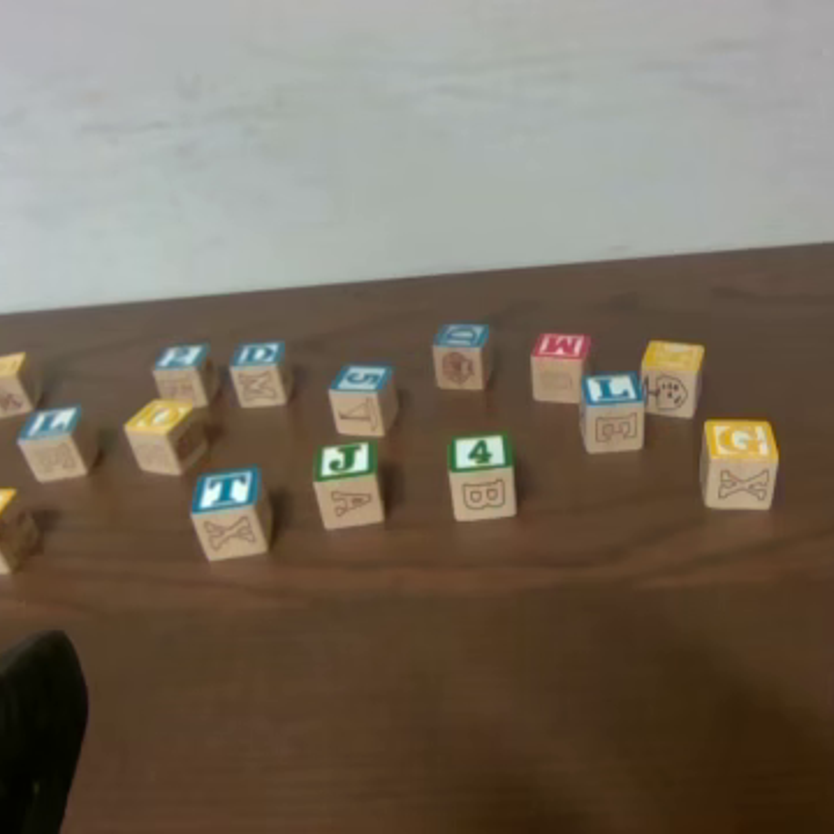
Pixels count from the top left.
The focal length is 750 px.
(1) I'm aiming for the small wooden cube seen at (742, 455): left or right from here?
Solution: right
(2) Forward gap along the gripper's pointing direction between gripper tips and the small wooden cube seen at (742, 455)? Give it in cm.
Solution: about 22.9 cm
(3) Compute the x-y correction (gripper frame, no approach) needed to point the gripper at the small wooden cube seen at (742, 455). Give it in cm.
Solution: 13.3 cm right and 8.6 cm down
